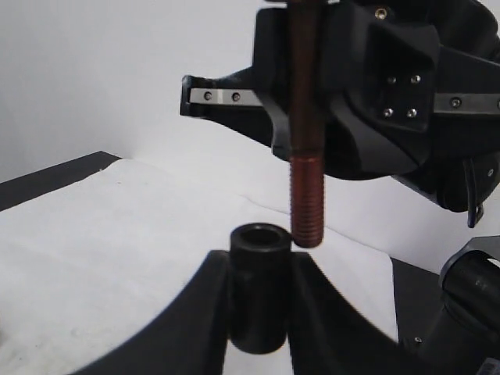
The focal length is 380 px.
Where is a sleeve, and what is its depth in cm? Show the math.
Position in the image: (258, 288)
Endpoints: (260, 223), (261, 354)
Size in pixels = √((261 - 260)² + (354 - 223)²) = 131 px
True size ≈ 3.6 cm
Depth = focal length × true size / size in pixels = 380 × 3.6 / 131 = 10.4 cm
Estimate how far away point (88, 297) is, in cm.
45.6
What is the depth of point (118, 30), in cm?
74.9
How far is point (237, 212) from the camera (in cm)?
76.4
